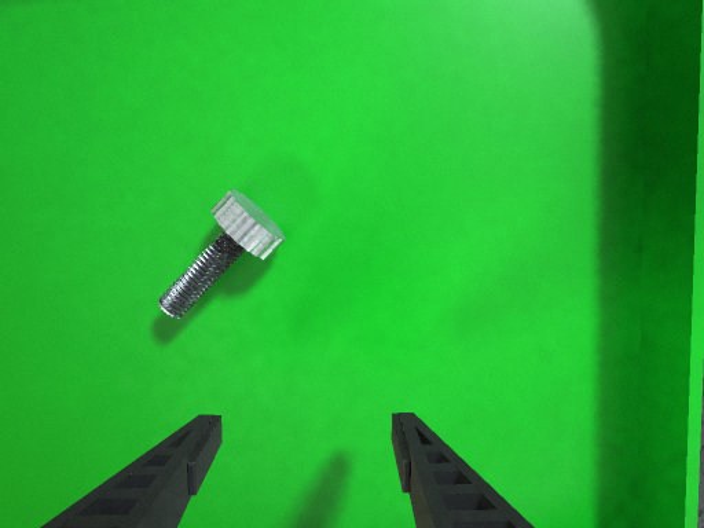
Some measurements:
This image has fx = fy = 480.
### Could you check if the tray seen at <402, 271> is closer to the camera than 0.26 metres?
yes

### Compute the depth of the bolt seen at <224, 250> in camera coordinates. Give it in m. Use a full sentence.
The photo places the bolt seen at <224, 250> at a depth of 0.154 metres.

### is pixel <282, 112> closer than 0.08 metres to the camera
no

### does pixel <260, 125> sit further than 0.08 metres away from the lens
yes

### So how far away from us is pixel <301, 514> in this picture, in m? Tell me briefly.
The range from the camera to pixel <301, 514> is 0.183 metres.

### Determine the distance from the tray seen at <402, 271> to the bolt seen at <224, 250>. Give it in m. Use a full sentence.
distance from the tray seen at <402, 271> to the bolt seen at <224, 250> is roughly 0.061 metres

